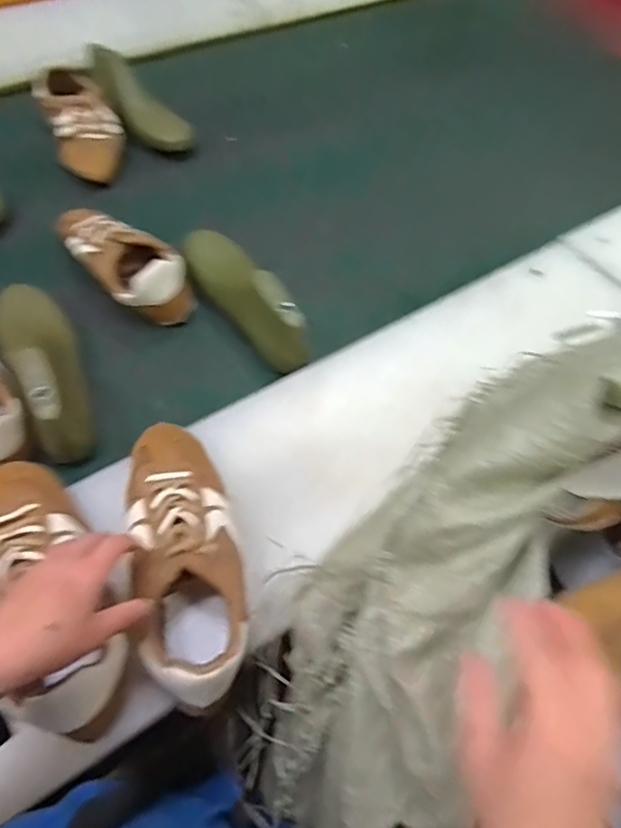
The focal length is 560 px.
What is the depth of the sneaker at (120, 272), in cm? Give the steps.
Opposite edges: (55, 226), (196, 301)
Real span parallel to the image plane ≈ 22.5 cm
Span in pixels = √((196 − 55)² + (301 − 226)²) = 160 px
Depth = focal length × real span / span in pixels = 560 × 22.5 / 160 = 78.8 cm
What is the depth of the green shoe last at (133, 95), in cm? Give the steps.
Opposite edges: (89, 47), (192, 149)
Real span parallel to the image plane ≈ 26.3 cm
Span in pixels = √((192 − 89)² + (149 − 47)²) = 145 px
Depth = focal length × real span / span in pixels = 560 × 26.3 / 145 = 101.6 cm
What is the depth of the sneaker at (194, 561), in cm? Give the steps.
Opposite edges: (170, 424), (200, 714)
Real span parallel to the image plane ≈ 27.1 cm
Span in pixels = √((200 − 170)² + (714 − 424)²) = 292 px
Depth = focal length × real span / span in pixels = 560 × 27.1 / 292 = 52.0 cm
